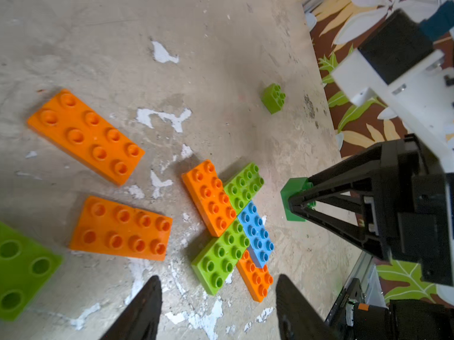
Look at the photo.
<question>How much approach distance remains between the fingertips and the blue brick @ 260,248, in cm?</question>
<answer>The forward distance from the fingertips along the gripper's pointing direction to the blue brick @ 260,248 is 9.9 cm.</answer>
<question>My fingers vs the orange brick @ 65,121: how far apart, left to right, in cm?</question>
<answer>The arm's lateral step to align the jaws with the orange brick @ 65,121 is 9.9 cm to the left.</answer>
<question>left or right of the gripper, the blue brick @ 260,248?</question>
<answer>The side of the gripper that the blue brick @ 260,248 is on is the right.</answer>
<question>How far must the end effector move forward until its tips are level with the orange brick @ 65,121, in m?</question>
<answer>Measured along the approach axis, the fingertips are short of the orange brick @ 65,121 by 0.066 m.</answer>
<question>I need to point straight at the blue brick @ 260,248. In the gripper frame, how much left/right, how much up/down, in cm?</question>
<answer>The sideways and vertical offset from the gripper's axis to the blue brick @ 260,248 is 4.4 cm to the right and 8.0 cm down.</answer>
